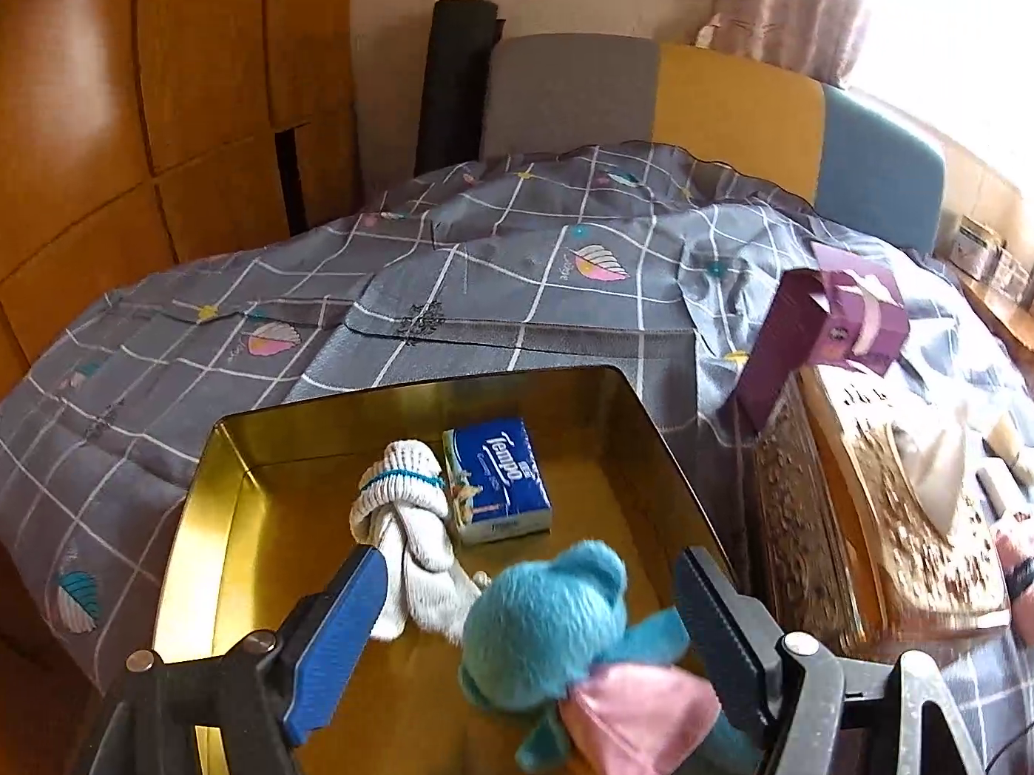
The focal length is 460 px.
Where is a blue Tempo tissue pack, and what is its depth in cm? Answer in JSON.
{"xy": [498, 482], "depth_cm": 25.5}
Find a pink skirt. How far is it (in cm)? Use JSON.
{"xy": [641, 725], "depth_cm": 14.7}
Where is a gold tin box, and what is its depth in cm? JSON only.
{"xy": [258, 501], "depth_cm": 27.3}
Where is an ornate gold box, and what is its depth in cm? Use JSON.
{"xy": [901, 501], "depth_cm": 14.8}
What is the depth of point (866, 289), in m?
0.229
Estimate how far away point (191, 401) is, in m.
0.343
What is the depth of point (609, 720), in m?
0.148
